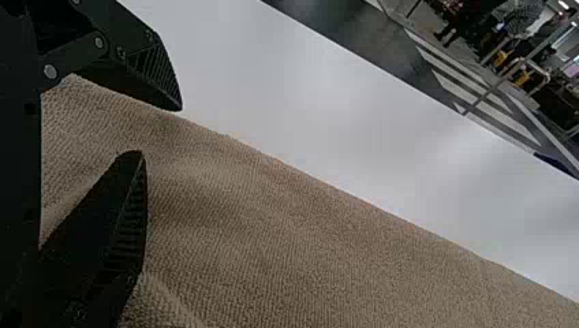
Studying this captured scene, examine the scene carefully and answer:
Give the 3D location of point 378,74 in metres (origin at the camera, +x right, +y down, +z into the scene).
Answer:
(0.128, -0.127, 0.424)

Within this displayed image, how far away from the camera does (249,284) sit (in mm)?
158

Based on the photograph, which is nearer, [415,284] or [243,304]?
[243,304]

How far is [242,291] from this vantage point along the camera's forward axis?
0.510ft

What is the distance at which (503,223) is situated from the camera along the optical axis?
0.34 m

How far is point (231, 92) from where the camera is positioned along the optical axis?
0.25 meters

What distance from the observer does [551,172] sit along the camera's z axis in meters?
0.53

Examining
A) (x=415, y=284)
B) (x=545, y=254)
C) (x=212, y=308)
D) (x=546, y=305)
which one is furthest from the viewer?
(x=545, y=254)

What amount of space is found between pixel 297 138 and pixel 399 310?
0.15 metres

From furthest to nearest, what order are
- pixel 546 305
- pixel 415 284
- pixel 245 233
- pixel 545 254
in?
1. pixel 545 254
2. pixel 546 305
3. pixel 415 284
4. pixel 245 233

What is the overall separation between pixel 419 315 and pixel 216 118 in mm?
200

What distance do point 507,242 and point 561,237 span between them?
139mm

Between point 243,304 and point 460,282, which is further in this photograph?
point 460,282

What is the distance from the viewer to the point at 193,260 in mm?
154

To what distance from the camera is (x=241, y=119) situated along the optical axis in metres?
0.24

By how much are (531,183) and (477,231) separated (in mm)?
236

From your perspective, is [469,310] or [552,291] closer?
[469,310]

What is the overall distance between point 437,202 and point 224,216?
0.22 m

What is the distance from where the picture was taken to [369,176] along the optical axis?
0.883ft

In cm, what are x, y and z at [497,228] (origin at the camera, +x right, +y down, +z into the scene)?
(23.0, 7.3, 32.4)

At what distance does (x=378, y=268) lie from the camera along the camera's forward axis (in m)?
0.20

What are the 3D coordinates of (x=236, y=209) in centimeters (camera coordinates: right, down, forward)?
(-3.2, 2.9, 18.1)

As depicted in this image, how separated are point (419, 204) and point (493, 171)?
20.7 cm
